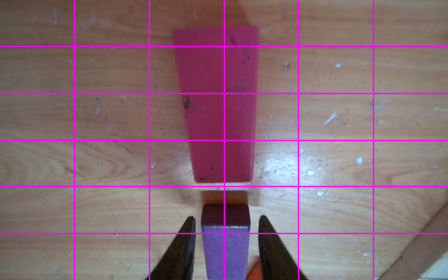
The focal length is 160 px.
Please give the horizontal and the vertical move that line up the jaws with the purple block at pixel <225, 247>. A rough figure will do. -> left by 0 cm, down by 1 cm
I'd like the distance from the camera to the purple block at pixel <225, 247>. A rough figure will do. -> 9 cm
